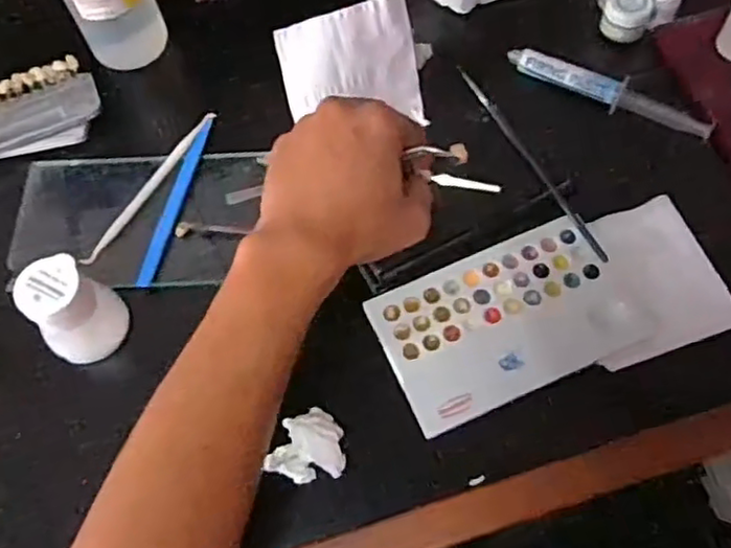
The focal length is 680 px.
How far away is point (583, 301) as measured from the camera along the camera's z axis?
0.422 m

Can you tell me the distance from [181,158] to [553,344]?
286mm

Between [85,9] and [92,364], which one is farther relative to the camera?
[85,9]

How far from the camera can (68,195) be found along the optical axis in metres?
0.488

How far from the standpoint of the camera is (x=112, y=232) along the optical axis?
1.531ft

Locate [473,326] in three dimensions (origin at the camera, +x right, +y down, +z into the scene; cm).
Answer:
(6.6, 3.2, 41.8)

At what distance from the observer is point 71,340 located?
16.51 inches

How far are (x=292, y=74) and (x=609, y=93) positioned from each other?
0.223 meters

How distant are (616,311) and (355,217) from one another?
175mm

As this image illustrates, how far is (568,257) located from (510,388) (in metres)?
0.092

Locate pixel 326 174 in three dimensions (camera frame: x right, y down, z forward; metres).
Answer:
(-0.021, -0.054, 0.370)

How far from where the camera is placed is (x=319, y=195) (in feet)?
1.198

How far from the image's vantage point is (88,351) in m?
0.426

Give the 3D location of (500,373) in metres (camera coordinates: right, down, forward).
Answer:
(0.080, 0.059, 0.406)

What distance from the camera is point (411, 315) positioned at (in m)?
0.423

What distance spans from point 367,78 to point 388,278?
0.457 feet

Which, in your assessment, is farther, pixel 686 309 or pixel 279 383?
pixel 686 309

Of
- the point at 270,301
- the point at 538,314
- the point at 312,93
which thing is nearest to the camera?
the point at 270,301

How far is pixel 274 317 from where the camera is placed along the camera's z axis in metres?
0.334

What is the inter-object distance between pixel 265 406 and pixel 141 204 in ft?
0.694

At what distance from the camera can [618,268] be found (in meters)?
0.427

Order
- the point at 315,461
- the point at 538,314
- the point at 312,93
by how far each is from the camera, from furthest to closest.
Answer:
the point at 312,93
the point at 538,314
the point at 315,461

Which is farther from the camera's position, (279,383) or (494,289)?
(494,289)
